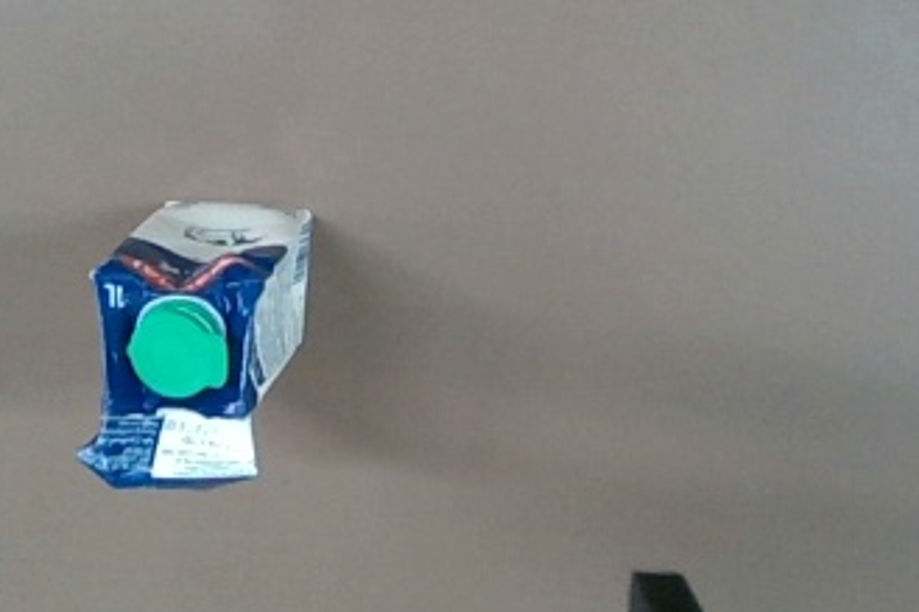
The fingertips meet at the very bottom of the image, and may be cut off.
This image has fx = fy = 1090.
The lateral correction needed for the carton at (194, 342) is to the left.
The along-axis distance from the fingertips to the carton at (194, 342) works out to 19.0 cm.
